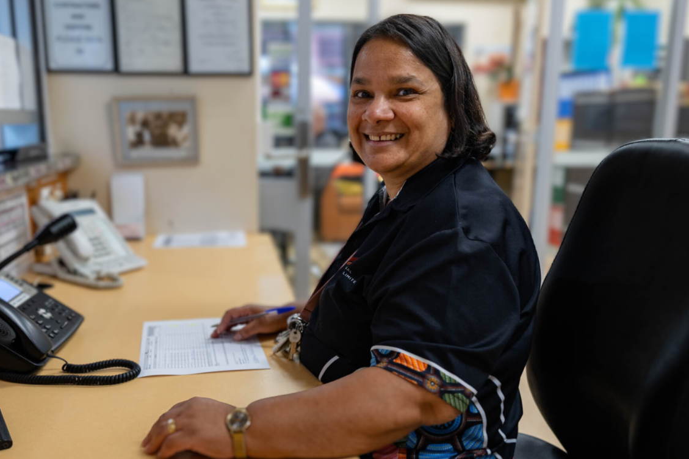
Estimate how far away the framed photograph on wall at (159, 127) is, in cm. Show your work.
Edge pixels: (112, 131), (197, 131)
True size across the line of sight ~ 33.7 cm
Apparent size = 197 - 112 = 85 px
Focal length ~ 540 px
Depth = focal length * true size / apparent size = 540 * 33.7 / 85 = 214.1 cm
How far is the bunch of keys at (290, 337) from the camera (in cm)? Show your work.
Edge pixels: (298, 313), (285, 357)
True size across the line of sight ~ 9.2 cm
Apparent size = sqrt((298 - 285)**2 + (357 - 313)**2) = 46 px
Depth = focal length * true size / apparent size = 540 * 9.2 / 46 = 108.0 cm
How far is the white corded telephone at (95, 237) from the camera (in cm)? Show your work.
Edge pixels: (35, 264), (146, 264)
True size across the line of sight ~ 35.4 cm
Apparent size = 146 - 35 = 111 px
Depth = focal length * true size / apparent size = 540 * 35.4 / 111 = 172.2 cm
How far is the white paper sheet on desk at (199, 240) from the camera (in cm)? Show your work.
Edge pixels: (155, 239), (245, 238)
True size across the line of sight ~ 35.4 cm
Apparent size = sqrt((245 - 155)**2 + (239 - 238)**2) = 90 px
Depth = focal length * true size / apparent size = 540 * 35.4 / 90 = 212.4 cm
